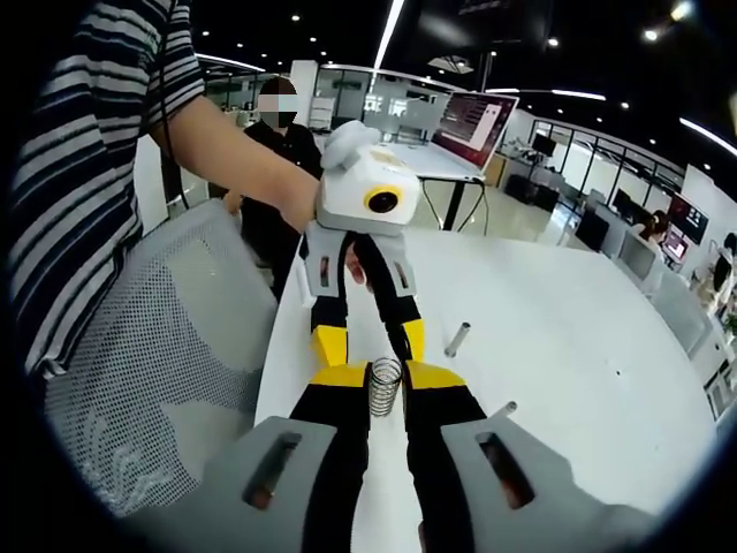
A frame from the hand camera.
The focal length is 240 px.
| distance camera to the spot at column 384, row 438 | 8.1 inches. |
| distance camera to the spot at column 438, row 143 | 31.3 inches. |
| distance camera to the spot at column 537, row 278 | 22.2 inches. |
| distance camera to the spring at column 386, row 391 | 4.5 inches. |
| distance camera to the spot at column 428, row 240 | 24.4 inches. |
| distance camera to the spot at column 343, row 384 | 3.5 inches. |
